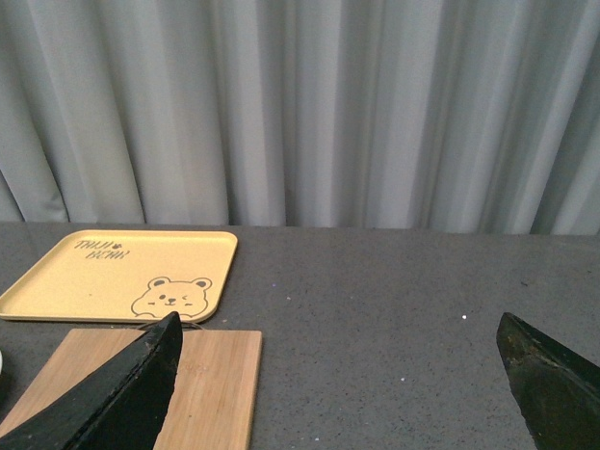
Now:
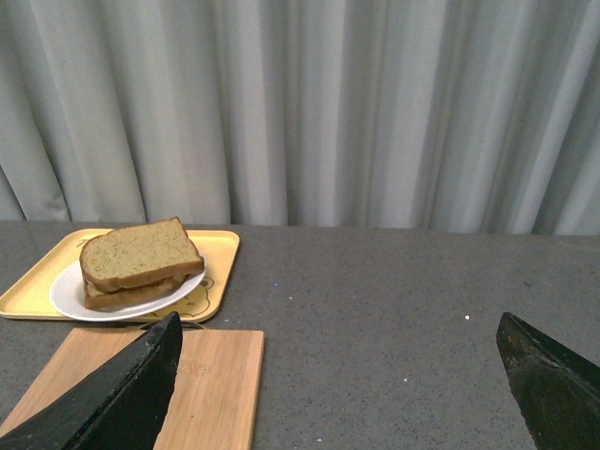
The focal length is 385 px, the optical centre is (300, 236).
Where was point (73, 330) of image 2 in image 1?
[71, 330]
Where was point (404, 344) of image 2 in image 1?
[401, 344]
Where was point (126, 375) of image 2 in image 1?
on the gripper
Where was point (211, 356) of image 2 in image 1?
[209, 356]
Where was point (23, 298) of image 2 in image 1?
[21, 299]
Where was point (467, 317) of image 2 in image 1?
[464, 317]
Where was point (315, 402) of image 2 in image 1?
[312, 401]
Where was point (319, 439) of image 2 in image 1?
[316, 439]
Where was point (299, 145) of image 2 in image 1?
[296, 146]
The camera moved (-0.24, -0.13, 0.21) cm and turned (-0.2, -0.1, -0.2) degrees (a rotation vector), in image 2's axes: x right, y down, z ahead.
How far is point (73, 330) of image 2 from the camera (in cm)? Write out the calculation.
Same point in image 1: (71, 330)
Lens distortion: small
Corrected for the turn = (71, 330) rotated by (0.2, 0.1, 0.2) degrees = (72, 328)
Parallax in y = 328 - 330 = -2 px, too small to triangulate
Estimated depth ≈ 48.0 cm
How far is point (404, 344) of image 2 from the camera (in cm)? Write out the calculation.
Same point in image 1: (401, 344)
Lens distortion: small
Corrected for the turn = (401, 344) rotated by (0.2, 0.1, 0.2) degrees = (401, 343)
Parallax in x = 401 - 404 = -3 px, too small to triangulate
Estimated depth ≈ 47.3 cm
